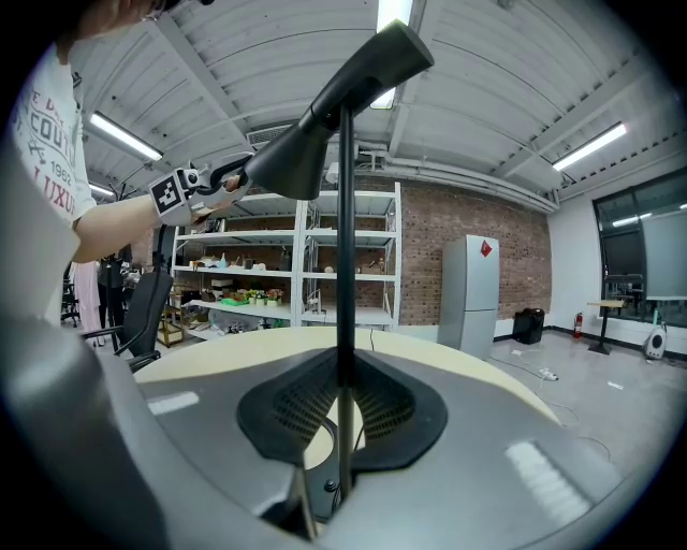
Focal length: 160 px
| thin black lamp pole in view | Yes. |
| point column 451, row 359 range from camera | 0.5 metres. |
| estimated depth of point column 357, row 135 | 1.8 metres. |
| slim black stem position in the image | column 345, row 214 |
